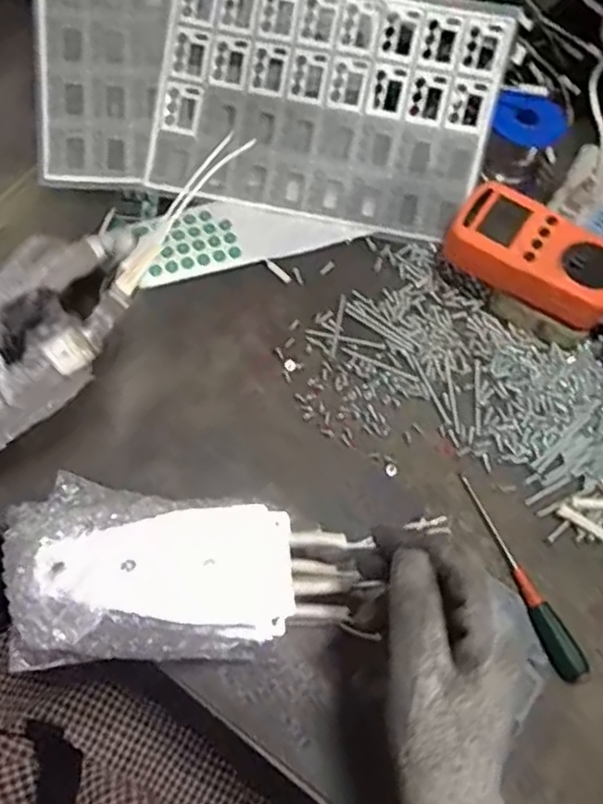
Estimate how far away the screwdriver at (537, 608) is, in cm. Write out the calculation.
Edge pixels: (462, 474), (580, 680)
Physical size across the view ≈ 15.8 cm
Apparent size = √((580 - 462)² + (680 - 474)²) = 237 px
Focal length ≈ 700 px
Distance from the camera = focal length × physical size / apparent size = 700 × 15.8 / 237 = 46.7 cm
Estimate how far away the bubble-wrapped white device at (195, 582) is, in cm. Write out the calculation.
Edge pixels: (9, 628), (347, 609)
Physical size across the view ≈ 19.9 cm
Apparent size = √((347 - 9)² + (628 - 609)²) = 339 px
Distance from the camera = focal length × physical size / apparent size = 700 × 19.9 / 339 = 41.1 cm
